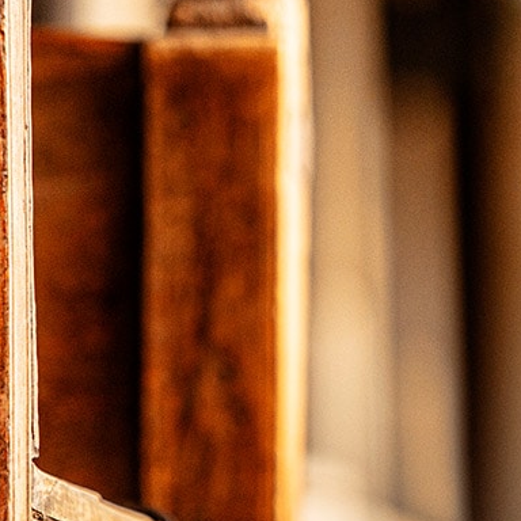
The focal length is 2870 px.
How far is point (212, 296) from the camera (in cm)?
136.4
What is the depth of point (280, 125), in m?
1.34
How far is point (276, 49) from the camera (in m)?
1.34
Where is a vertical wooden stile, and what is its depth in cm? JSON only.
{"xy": [234, 228], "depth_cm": 135.7}
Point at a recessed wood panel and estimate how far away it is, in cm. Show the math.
Location: (90, 254)
Edge pixels: (82, 37), (94, 487)
Apparent size = √((94 - 82)² + (487 - 37)²) = 450 px
True size ≈ 22.0 cm
Depth = focal length × true size / apparent size = 2870 × 22.0 / 450 = 140.3 cm
